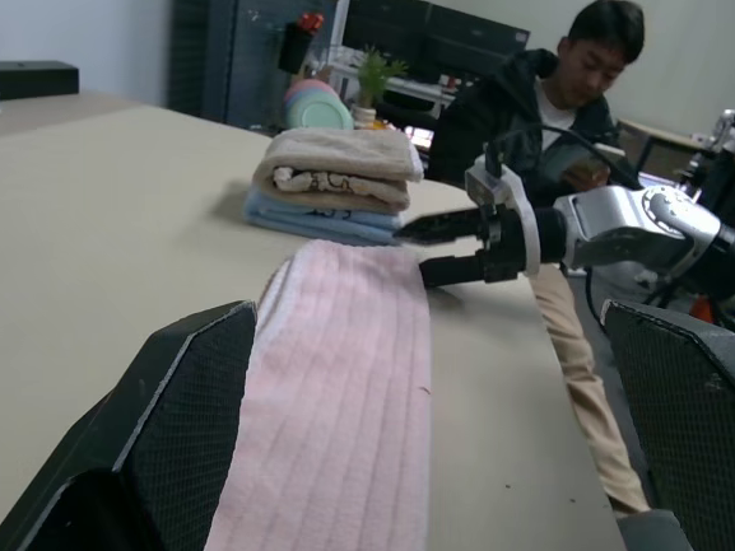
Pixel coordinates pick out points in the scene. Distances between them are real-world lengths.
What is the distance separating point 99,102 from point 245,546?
0.765 m

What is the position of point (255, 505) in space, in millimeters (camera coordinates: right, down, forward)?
(-47, 96, 210)

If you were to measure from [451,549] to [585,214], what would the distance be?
0.955 ft

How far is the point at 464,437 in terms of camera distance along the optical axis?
0.288m

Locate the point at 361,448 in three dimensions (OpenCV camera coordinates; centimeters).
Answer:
(-0.3, 9.0, 26.0)

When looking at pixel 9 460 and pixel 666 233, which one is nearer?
pixel 9 460

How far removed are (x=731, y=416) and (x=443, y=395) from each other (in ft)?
0.856

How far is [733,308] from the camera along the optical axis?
15.43 inches

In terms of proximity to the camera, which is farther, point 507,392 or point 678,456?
point 507,392

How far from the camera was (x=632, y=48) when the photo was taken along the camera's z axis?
3.670 feet

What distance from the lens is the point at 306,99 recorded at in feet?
4.331

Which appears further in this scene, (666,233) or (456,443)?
(666,233)

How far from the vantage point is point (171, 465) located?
6.7 centimetres

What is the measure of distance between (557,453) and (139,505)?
28.3cm

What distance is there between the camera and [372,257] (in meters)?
0.473

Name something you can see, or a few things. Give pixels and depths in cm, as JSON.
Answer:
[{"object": "person", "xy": [575, 82], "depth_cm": 120.3}]

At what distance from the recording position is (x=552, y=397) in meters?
0.344

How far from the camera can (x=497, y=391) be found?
336 mm
